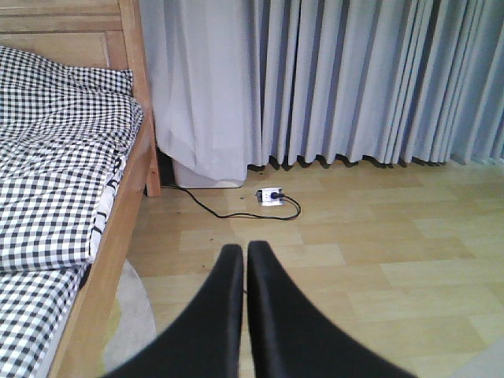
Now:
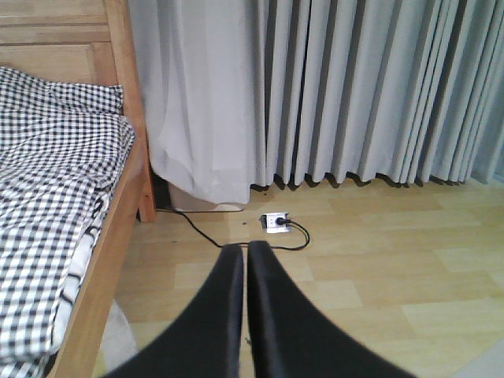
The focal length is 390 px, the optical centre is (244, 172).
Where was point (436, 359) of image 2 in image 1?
[408, 305]
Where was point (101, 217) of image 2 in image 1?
[119, 174]
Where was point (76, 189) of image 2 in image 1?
[100, 148]
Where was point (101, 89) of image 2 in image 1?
[113, 73]
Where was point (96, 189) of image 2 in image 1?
[115, 151]
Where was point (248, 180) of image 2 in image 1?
[245, 159]
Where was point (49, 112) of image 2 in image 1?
[69, 91]
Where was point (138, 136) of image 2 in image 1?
[146, 116]
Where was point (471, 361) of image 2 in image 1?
[439, 307]
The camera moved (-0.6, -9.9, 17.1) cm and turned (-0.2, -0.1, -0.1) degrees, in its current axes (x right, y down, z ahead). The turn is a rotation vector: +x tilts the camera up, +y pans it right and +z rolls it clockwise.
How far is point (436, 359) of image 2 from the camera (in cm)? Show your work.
Match in image 1: (408, 305)
Lens distortion: small
Without the rotation = (408, 305) rotated by (0.2, 0.1, 0.1) degrees = (408, 304)
Disparity in y = 304 - 359 = -55 px
Pixels from centre = 304 - 172 = 132 px
Depth = (focal length * move down - pixels from centre * move ahead) / disparity = (390 * (-9.9) - 132 * 17.1) / (-55) = (-3861 - 2257.2) / (-55) = -6118.2 / (-55) = 111.2 cm
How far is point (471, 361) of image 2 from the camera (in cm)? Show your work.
Match in image 1: (439, 307)
Lens distortion: small
Without the rotation = (439, 307) rotated by (0.2, 0.1, 0.1) degrees = (439, 306)
Disparity in y = 306 - 361 = -55 px
Pixels from centre = 306 - 172 = 134 px
Depth = (focal length * move down - pixels from centre * move ahead) / disparity = (390 * (-9.9) - 134 * 17.1) / (-55) = (-3861 - 2291.4) / (-55) = -6152.4 / (-55) = 111.9 cm
